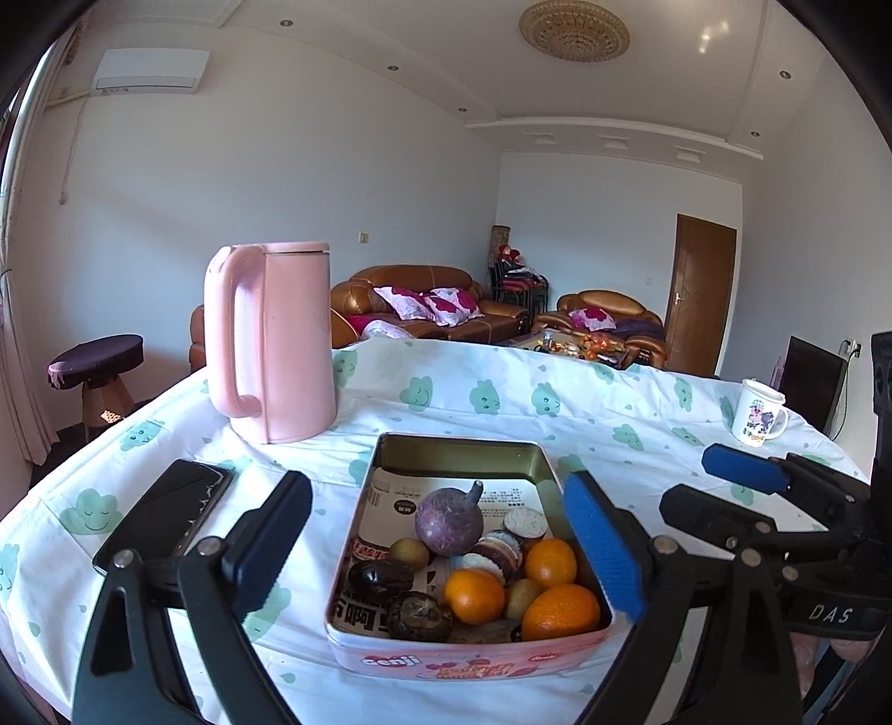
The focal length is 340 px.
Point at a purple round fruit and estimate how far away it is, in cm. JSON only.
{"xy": [449, 527], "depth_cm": 20.9}
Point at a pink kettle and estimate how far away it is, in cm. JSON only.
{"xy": [272, 339], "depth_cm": 31.3}
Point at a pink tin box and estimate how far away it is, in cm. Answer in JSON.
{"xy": [463, 661], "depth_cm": 12.3}
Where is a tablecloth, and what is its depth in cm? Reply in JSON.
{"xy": [502, 396], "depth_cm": 49.2}
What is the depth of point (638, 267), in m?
3.648
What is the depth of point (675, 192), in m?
3.076
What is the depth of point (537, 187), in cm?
412.4
